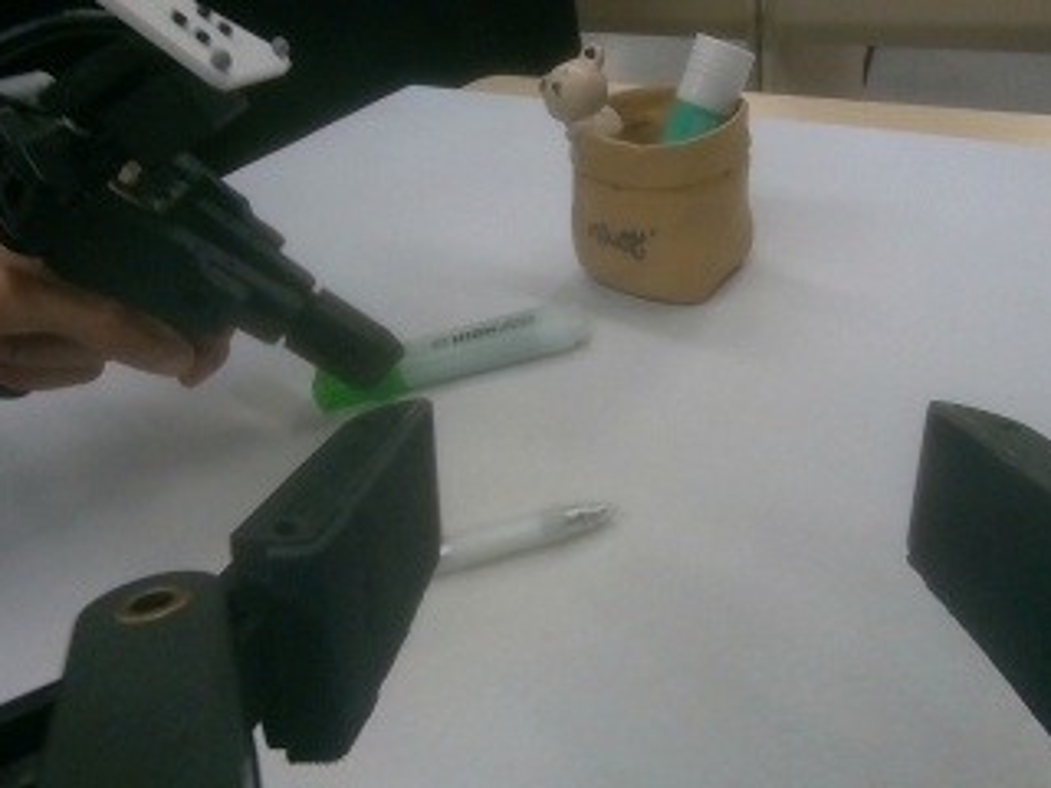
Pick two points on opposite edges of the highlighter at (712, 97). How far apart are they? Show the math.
Real span ≈ 2.3 cm
Edge pixels: (682, 86), (734, 106)
Span in pixels = √((734 − 682)² + (106 − 86)²) = 56 px
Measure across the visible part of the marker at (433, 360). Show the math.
Real span ≈ 12.0 cm
Edge pixels: (312, 394), (584, 319)
Span in pixels = √((584 − 312)² + (394 − 319)²) = 282 px
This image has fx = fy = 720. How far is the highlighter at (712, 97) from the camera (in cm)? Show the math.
Distance from the camera = focal length × real span / span in pixels = 720 × 2.3 / 56 = 29.6 cm
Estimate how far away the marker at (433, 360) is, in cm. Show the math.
Distance from the camera = focal length × real span / span in pixels = 720 × 12.0 / 282 = 30.6 cm
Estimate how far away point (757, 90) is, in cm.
176.5
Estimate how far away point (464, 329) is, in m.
0.314
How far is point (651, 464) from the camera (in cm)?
25.7
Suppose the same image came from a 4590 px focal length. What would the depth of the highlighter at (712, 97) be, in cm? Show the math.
Distance from the camera = focal length × real span / span in pixels = 4590 × 2.3 / 56 = 188.5 cm
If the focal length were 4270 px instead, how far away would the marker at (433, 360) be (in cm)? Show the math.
Distance from the camera = focal length × real span / span in pixels = 4270 × 12.0 / 282 = 181.7 cm
